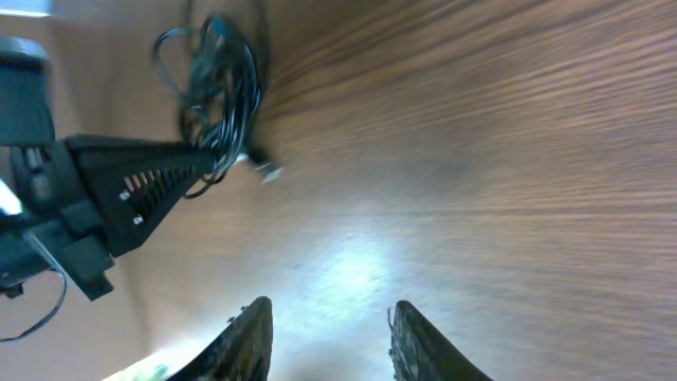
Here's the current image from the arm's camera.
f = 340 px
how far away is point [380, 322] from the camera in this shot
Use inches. 8.9 inches
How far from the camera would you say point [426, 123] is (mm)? 167 millimetres
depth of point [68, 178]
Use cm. 18.5 centimetres
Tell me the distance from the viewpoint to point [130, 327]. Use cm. 81.8 centimetres
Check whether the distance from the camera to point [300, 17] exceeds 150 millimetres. yes
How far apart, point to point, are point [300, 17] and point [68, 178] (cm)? 16.1 centimetres
